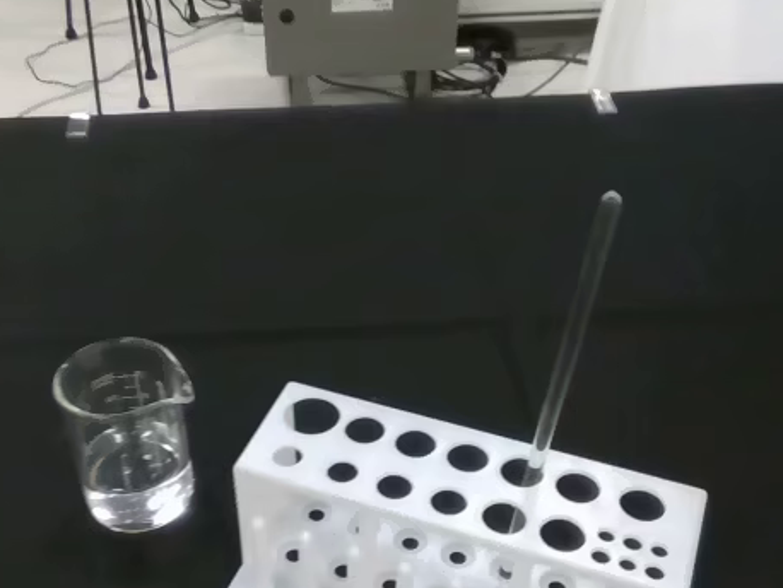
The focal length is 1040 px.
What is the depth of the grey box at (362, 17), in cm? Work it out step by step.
Actual span ≈ 44.4 cm
Opposite edges: (265, 17), (457, 17)
Span in pixels = 457 - 265 = 192 px
Distance = focal length × actual span / span in pixels = 1040 × 44.4 / 192 = 240.5 cm
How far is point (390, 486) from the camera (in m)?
0.539
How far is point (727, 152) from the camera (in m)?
0.943
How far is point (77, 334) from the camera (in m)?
0.760
